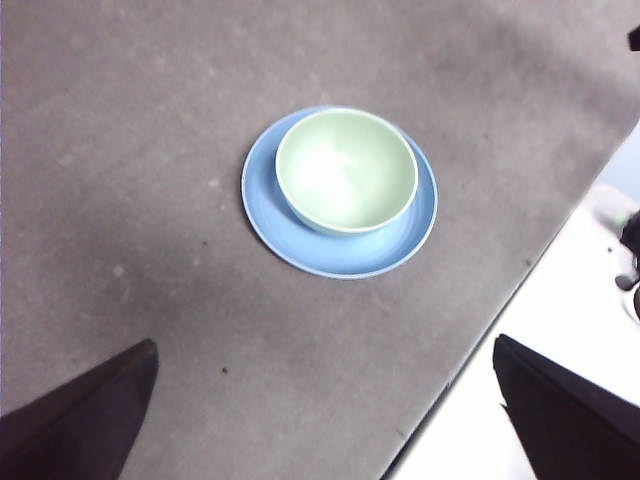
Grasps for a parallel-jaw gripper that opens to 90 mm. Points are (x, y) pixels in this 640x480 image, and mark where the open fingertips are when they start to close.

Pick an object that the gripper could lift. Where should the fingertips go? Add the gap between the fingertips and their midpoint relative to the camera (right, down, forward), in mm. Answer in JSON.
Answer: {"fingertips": [[273, 168], [338, 201]], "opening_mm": 76, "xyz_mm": [-23, -58, 467]}

